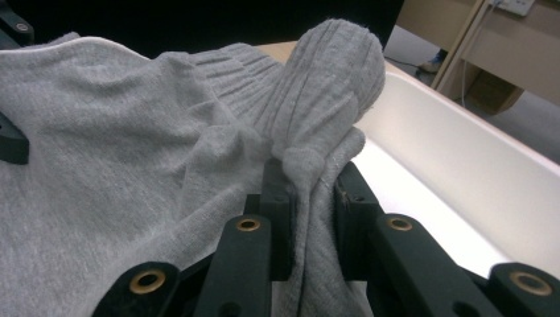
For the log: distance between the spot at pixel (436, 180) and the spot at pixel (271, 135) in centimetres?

31.8

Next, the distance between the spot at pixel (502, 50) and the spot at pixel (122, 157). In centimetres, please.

190.7

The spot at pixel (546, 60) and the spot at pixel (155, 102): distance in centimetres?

186.1

